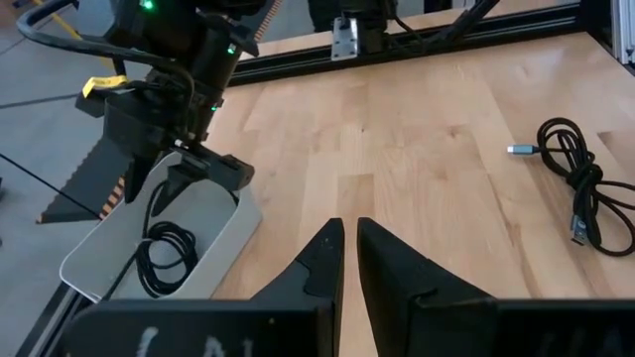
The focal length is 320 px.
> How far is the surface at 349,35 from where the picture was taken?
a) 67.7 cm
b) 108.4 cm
a
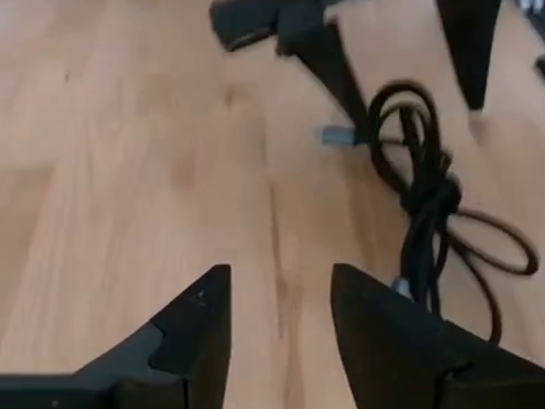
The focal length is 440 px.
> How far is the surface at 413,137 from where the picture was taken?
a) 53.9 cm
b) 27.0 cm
b
